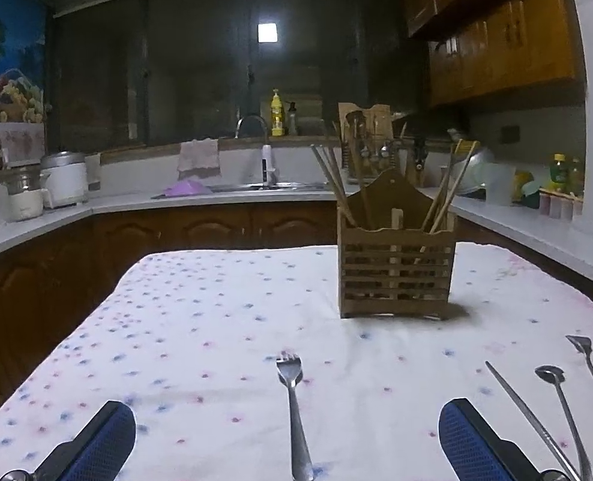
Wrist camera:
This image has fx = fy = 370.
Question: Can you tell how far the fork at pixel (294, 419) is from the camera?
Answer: 0.27 meters.

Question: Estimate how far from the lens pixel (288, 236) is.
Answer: 1.48 meters.

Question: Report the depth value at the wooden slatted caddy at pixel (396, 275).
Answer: 0.44 meters.

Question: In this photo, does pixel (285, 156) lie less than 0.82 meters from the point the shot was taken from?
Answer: No.

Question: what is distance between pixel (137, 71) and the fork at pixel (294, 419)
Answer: 2.34 meters.

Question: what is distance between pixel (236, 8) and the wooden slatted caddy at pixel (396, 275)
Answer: 2.16 meters.

